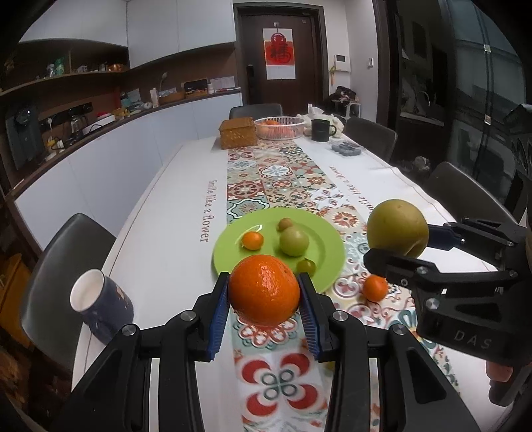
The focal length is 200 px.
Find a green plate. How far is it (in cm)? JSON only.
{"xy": [233, 246], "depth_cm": 35.3}
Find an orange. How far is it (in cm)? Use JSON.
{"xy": [264, 289], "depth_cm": 9.1}
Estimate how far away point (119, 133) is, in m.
1.040
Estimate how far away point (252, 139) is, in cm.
82.8
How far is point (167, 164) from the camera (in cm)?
77.9
